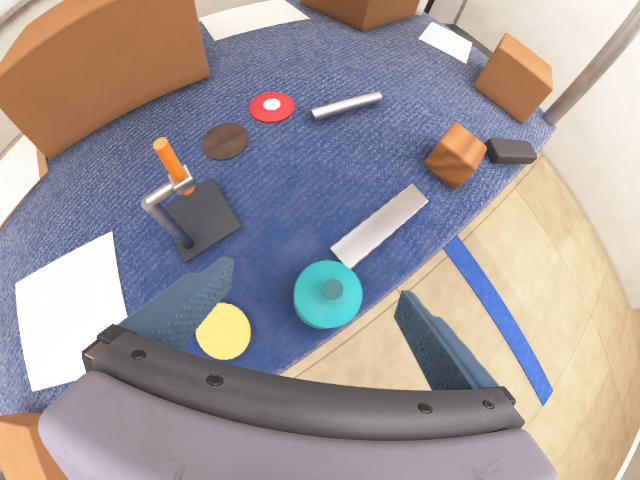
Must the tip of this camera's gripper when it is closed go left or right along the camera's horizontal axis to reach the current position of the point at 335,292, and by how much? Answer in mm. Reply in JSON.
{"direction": "right", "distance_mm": 22}

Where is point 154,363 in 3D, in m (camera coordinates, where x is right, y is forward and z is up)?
(-0.045, 0.061, -0.034)

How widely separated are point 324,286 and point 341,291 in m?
0.021

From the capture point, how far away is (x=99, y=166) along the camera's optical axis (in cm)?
47.3

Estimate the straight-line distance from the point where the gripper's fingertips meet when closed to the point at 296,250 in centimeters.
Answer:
25.6

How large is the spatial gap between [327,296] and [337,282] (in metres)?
0.021

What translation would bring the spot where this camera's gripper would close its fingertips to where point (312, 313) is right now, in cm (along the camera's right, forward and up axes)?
(-0.7, 14.2, -5.7)

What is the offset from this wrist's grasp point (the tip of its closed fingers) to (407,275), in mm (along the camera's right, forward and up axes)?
(157, 263, -25)

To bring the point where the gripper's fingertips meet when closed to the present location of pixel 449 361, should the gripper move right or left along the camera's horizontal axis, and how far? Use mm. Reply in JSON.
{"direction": "right", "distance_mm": 65}

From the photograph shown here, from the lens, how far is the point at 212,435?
0.146 ft

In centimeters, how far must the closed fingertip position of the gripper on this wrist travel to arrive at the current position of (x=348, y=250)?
25.9

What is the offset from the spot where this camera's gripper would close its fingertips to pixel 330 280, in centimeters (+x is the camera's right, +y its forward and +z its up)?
(1.6, 12.7, -1.1)

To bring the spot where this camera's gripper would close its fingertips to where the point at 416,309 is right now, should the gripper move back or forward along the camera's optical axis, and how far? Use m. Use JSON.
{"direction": "back", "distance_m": 0.036}

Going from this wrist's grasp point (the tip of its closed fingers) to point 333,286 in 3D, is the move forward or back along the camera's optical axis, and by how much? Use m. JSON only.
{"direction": "forward", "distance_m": 0.125}

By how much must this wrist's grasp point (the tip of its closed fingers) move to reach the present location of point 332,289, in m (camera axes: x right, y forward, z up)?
(0.018, 0.124, -0.022)

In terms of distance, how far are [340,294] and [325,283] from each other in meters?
0.022

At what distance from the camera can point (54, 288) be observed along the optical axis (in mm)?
372

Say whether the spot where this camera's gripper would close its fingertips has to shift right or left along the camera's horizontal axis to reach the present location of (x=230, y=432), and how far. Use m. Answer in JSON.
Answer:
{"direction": "left", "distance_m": 0.016}

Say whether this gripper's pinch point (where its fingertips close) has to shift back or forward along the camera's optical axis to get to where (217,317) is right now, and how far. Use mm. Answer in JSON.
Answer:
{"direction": "forward", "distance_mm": 197}

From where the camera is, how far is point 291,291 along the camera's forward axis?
43.4cm
